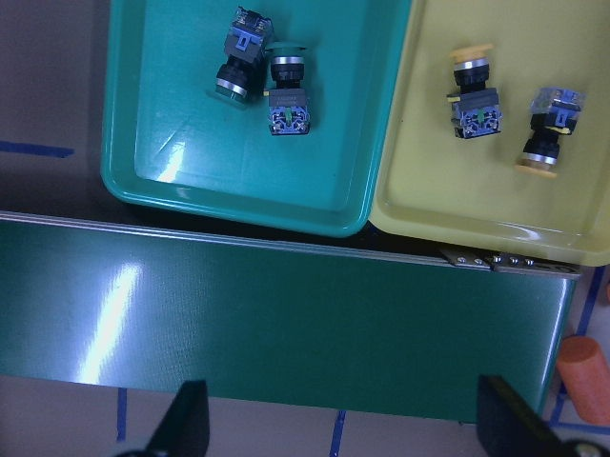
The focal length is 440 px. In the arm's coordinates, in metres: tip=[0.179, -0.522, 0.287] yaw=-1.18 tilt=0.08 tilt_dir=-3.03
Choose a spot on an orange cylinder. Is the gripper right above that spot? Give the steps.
Orange cylinder: pixel (583, 368)
Where the gripper would land: (327, 252)
Offset right in the picture ≈ 0.264 m
Offset up in the picture ≈ -0.140 m
Picture right, in the arm's axes = (cos(yaw), sin(yaw)) = (cos(-1.18), sin(-1.18)) = (0.381, -0.925)
Picture up, in the arm's axes = (-sin(yaw), cos(yaw)) = (0.925, 0.381)
Move = offset right · picture right + offset up · picture up = 0.264 · (0.381, -0.925) + (-0.140) · (0.925, 0.381) = (-0.029, -0.298) m
New position = tip + move = (0.179, -0.522) + (-0.029, -0.298) = (0.150, -0.820) m
Distance to move = √((-0.029)² + (-0.298)²) = 0.299 m
Lined up (within 0.02 m)? 0.299 ≥ 0.02, so no
